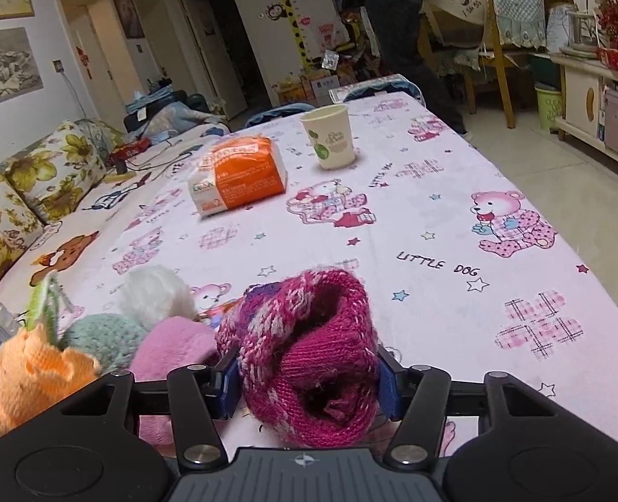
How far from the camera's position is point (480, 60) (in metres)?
1.33

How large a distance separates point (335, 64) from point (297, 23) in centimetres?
59.8

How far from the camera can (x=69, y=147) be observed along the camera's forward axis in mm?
1086

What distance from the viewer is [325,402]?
0.319 feet

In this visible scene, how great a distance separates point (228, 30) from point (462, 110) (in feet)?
10.58

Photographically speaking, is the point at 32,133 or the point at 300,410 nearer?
the point at 300,410

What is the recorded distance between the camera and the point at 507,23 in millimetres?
1067

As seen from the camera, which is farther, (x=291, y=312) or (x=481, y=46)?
(x=481, y=46)

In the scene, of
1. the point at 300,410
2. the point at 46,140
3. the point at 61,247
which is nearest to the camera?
the point at 300,410

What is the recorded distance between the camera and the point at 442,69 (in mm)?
1596

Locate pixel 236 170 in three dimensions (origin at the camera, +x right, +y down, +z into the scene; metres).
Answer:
(-0.078, -0.086, 0.367)

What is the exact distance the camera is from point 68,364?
3.70 inches

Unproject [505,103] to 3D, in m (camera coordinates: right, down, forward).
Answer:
(0.885, -0.682, 1.335)

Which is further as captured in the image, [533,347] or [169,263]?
[169,263]

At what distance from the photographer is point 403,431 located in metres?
0.06

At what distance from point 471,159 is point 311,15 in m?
3.46

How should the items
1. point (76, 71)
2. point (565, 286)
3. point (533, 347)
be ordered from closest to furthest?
point (533, 347) < point (565, 286) < point (76, 71)

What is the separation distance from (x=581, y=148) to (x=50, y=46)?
2.54 metres

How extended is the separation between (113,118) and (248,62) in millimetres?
2265

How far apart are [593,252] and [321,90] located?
308.1cm

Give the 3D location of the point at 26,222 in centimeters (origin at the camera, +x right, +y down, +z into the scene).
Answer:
(-88.9, -10.6, 85.3)

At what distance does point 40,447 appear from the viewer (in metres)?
0.04

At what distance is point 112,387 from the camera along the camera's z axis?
0.07 metres
